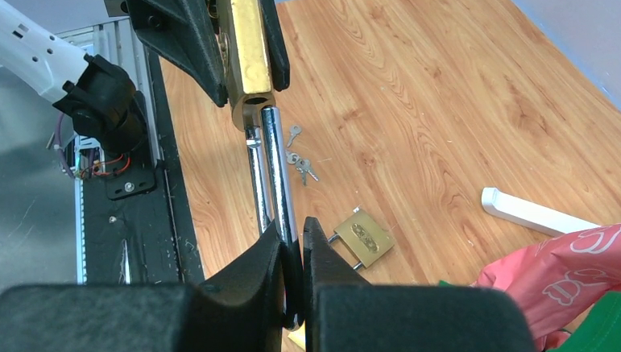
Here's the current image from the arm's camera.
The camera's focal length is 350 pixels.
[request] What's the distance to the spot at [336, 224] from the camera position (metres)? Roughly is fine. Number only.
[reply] 0.48
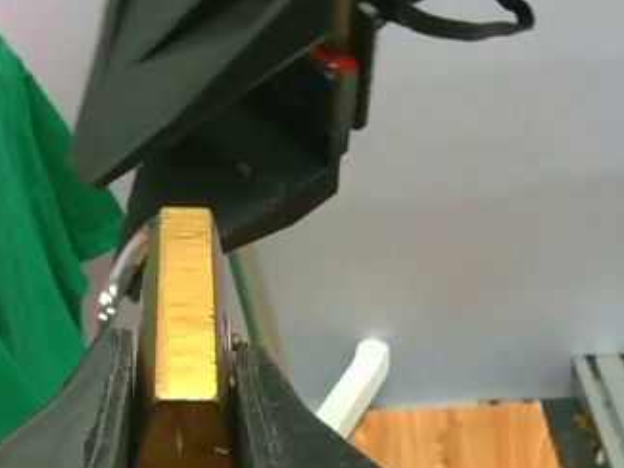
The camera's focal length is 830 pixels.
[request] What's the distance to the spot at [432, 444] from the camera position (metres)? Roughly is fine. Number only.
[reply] 0.72
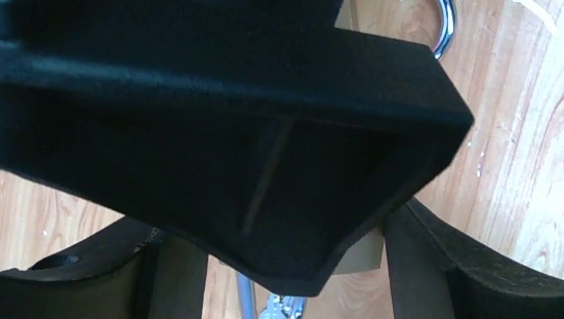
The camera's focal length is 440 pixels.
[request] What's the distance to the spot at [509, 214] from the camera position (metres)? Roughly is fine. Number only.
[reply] 0.21
